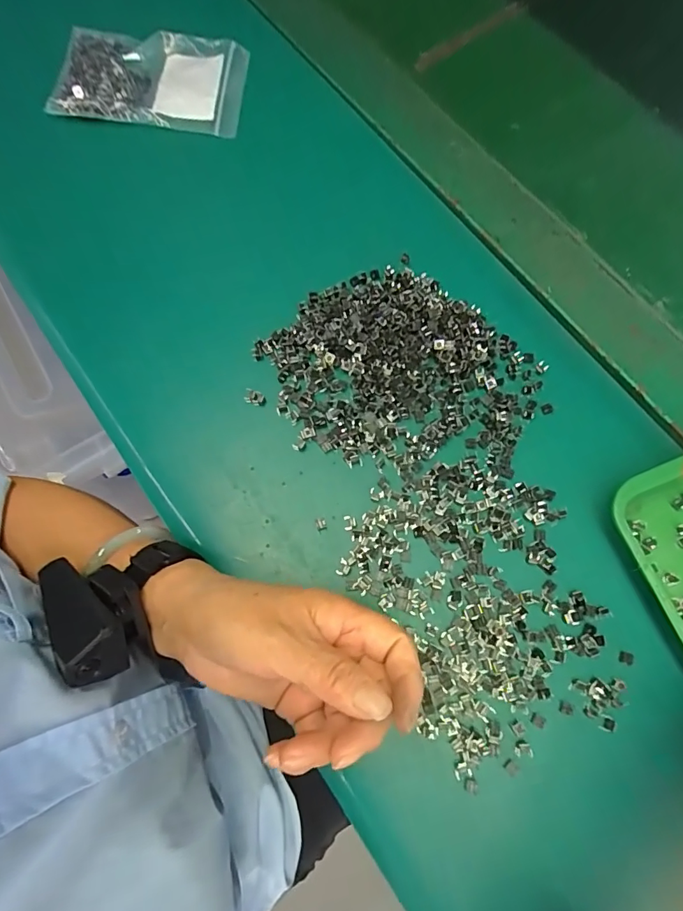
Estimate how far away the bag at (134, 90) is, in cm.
38.2
